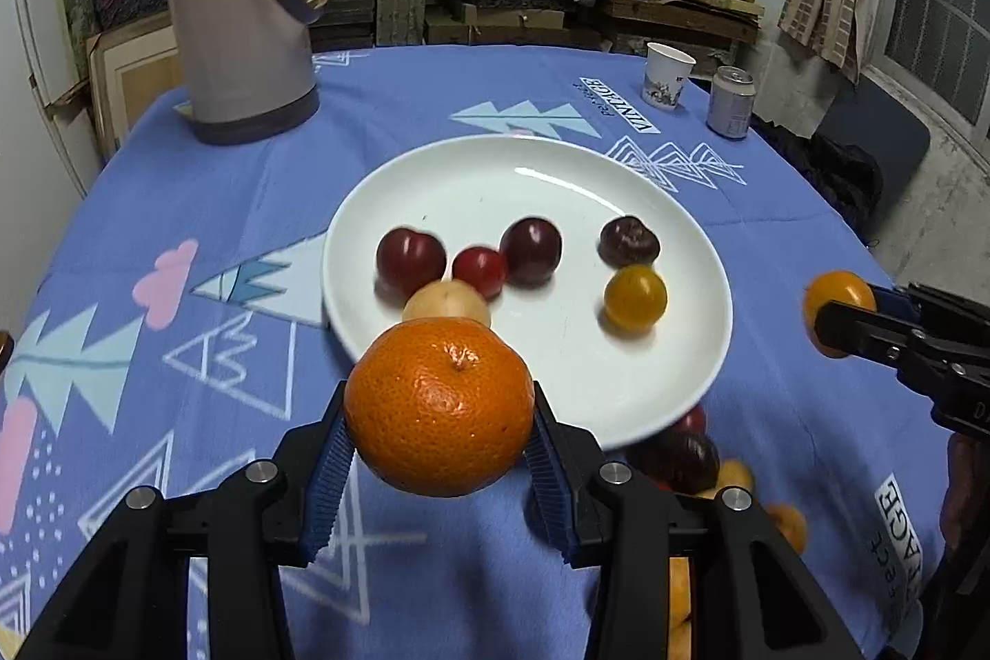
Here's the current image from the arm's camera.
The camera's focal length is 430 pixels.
Q: If the image were rotated a full 360 degrees, which side would the paper cup located at 666,65 be on, right or left?
A: right
Q: Does the drink can located at 731,90 fail to be nearer the lens than the tangerine located at 440,398?
A: yes
Q: Does the paper cup located at 666,65 fail to be farther from the camera than the tangerine located at 440,398?
A: no
Q: If this image were projected onto a thin screen and watched from behind the screen, would the tangerine located at 440,398 appear to the left or right of the drink can located at 731,90?
A: right
Q: If y grows downward from the top of the photo, does the drink can located at 731,90 have a smaller y than the tangerine located at 440,398?
A: yes
Q: In standard image pixel coordinates, would the check x(the paper cup located at 666,65) < x(the tangerine located at 440,398) pass?
A: no
